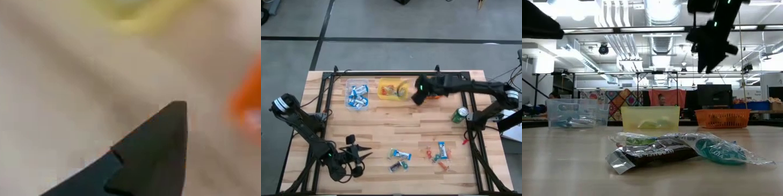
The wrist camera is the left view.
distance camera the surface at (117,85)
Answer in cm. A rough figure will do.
The surface at (117,85) sits about 28 centimetres away.

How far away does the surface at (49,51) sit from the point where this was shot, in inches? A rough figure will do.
Close to 11 inches.

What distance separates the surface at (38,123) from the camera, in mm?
I'd estimate 283 millimetres.

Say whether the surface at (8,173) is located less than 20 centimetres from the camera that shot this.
nope

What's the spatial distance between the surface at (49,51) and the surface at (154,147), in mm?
I'd say 221 millimetres.

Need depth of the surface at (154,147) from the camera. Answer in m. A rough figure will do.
About 0.08 metres from the camera.

